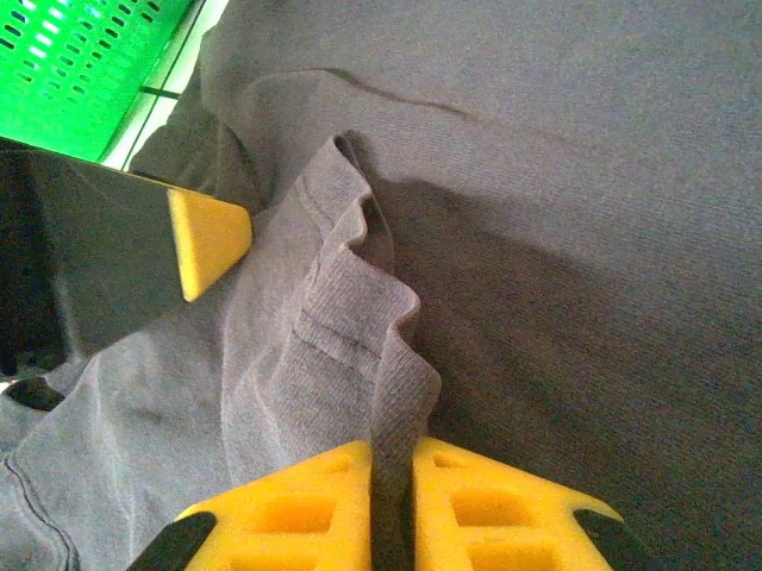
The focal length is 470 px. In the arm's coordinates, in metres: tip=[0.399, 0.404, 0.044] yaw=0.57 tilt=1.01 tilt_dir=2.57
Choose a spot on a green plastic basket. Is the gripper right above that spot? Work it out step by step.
Green plastic basket: pixel (83, 60)
Spot straight below the gripper: (448, 468)
Error right in the image ≈ -0.179 m
Error up in the image ≈ 0.212 m
Image right, in the arm's axes = (cos(yaw), sin(yaw)) = (cos(0.57), sin(0.57)) = (0.842, 0.540)
Image up, in the arm's axes = (-sin(yaw), cos(yaw)) = (-0.540, 0.842)
Move = error right · image right + error up · image up = -0.179 · (0.842, 0.540) + 0.212 · (-0.540, 0.842) = (-0.265, 0.082) m
Goal = tip + move = (0.399, 0.404) + (-0.265, 0.082) = (0.134, 0.486) m
Distance to move = √((-0.265)² + 0.082²) = 0.277 m
Lined up (within 0.02 m)? 0.277 ≥ 0.02, so no
